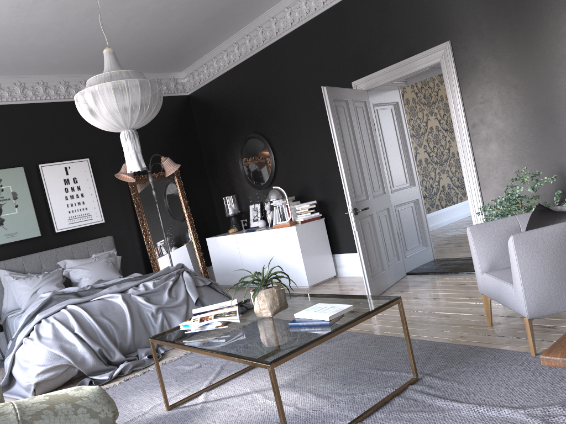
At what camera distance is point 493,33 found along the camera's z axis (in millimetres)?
4786

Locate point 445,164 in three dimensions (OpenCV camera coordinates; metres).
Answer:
(3.36, -1.18, 10.12)

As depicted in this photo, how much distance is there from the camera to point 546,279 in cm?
302

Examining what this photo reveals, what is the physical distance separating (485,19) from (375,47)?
4.46 ft

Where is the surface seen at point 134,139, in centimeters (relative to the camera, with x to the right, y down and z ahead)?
(-135, -75, 446)

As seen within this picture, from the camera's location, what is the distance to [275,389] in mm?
2425

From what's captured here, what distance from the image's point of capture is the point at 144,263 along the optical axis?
8295 millimetres

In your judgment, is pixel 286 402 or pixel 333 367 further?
pixel 333 367

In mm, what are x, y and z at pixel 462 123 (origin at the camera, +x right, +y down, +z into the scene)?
(1903, -1036, 5182)

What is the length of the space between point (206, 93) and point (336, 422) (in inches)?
275

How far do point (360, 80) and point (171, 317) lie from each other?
363 centimetres

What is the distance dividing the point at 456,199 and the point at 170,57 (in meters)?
6.33

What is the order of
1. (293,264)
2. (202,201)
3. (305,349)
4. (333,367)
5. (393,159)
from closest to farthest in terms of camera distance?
(305,349), (333,367), (393,159), (293,264), (202,201)

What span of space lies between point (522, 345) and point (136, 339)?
367 centimetres

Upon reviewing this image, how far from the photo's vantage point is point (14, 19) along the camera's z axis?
17.9 feet

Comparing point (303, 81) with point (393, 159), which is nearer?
point (393, 159)

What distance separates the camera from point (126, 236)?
8145mm

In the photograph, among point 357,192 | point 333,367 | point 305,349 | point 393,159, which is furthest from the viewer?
point 393,159

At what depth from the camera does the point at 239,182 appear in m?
8.52

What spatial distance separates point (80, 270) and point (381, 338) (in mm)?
4746

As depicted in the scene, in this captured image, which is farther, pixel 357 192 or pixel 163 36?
pixel 163 36

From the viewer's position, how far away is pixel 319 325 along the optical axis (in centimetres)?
284

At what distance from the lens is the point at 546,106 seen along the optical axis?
180 inches
